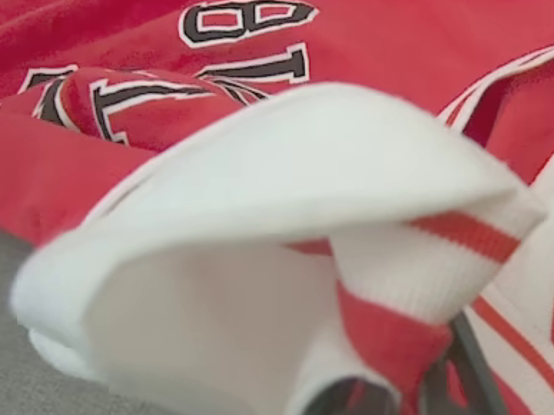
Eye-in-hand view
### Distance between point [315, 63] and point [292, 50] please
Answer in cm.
~1.1 centimeters

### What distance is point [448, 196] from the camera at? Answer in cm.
Point [448, 196] sits about 7.8 centimeters away.

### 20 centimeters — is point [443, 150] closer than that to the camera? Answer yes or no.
yes

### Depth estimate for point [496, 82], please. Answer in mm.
About 204 millimeters.

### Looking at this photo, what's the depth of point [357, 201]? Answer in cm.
The depth is 7.9 centimeters.

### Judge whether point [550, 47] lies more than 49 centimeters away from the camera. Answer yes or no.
no

